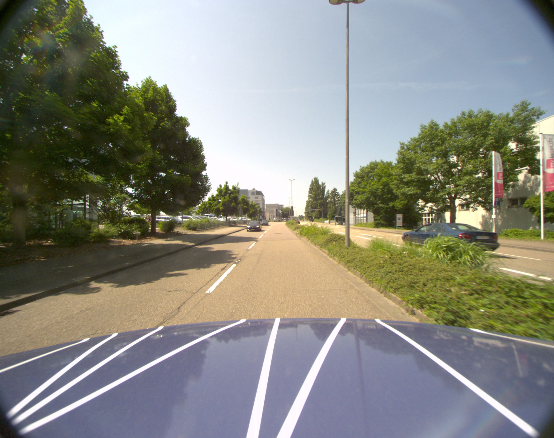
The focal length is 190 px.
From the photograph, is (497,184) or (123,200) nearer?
(123,200)

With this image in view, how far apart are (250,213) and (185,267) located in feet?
172

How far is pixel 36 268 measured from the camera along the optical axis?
636cm

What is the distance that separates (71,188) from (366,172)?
50.8m

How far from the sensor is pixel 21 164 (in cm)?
640

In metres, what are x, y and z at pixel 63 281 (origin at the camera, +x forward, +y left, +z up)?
(5.28, 5.83, -1.63)

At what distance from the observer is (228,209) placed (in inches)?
1326

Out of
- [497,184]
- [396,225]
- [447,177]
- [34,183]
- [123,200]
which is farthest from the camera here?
[396,225]

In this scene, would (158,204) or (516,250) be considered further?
(158,204)

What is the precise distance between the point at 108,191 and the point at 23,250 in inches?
154

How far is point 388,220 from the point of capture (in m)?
38.1

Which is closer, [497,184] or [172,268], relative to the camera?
[172,268]

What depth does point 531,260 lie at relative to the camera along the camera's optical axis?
7746mm

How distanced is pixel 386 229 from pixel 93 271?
31.6 metres

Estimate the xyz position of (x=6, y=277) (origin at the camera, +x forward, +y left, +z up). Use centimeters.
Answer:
(542, 757, -156)

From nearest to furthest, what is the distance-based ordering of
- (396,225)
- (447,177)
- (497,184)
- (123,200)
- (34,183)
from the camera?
(34,183) → (123,200) → (497,184) → (447,177) → (396,225)

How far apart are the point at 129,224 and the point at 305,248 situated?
13.5 metres

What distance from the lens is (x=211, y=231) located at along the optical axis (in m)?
22.4

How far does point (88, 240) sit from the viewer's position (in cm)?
936

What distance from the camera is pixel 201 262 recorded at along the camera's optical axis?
8009 millimetres

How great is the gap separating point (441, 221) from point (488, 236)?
37358mm

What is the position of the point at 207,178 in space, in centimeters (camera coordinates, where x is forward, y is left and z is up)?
(1453, 530, 320)

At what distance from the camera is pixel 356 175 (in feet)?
158
